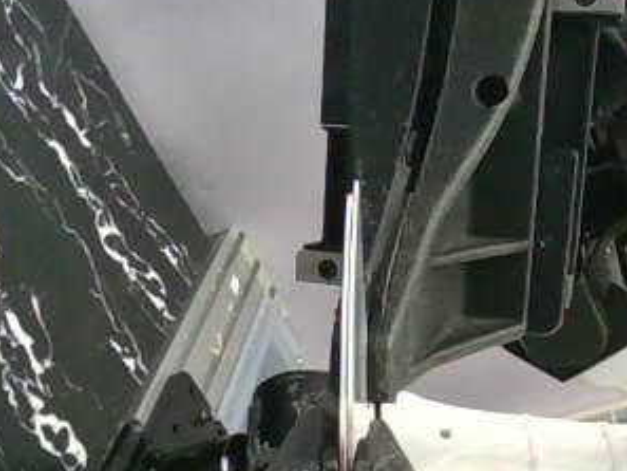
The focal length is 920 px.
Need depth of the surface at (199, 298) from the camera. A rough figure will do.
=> 27 inches.
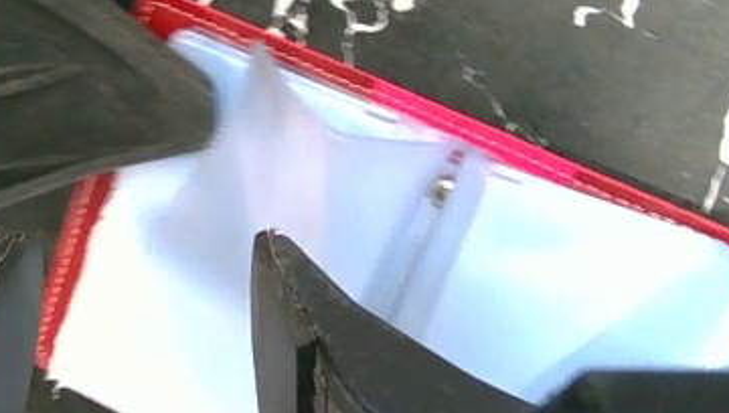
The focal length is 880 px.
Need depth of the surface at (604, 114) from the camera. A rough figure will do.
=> 7 inches.
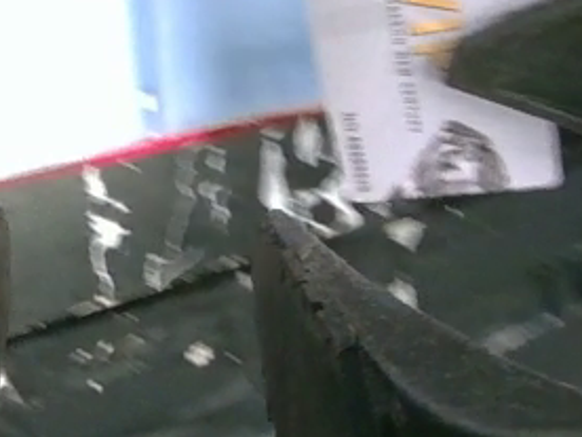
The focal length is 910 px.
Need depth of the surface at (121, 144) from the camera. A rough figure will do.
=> 10 inches.
